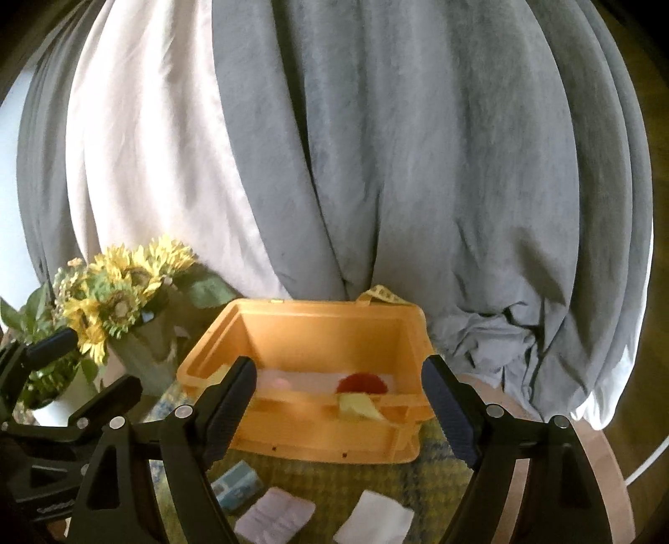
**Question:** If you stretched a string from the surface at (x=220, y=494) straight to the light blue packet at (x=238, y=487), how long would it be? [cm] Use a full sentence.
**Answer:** The straight-line distance between the surface at (x=220, y=494) and the light blue packet at (x=238, y=487) is 2.3 centimetres.

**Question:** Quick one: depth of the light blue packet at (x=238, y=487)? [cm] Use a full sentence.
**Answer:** The light blue packet at (x=238, y=487) sits 20.0 centimetres from the camera.

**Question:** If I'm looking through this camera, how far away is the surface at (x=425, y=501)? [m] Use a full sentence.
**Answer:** In camera coordinates, the surface at (x=425, y=501) has a depth of 0.218 metres.

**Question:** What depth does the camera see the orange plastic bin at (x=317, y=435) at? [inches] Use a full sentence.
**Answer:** The estimated depth of the orange plastic bin at (x=317, y=435) from the camera is 10.5 inches.

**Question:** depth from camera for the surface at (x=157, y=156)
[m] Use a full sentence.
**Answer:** The surface at (x=157, y=156) is at a depth of 0.321 metres.

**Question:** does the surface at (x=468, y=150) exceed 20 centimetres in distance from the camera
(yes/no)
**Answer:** Yes

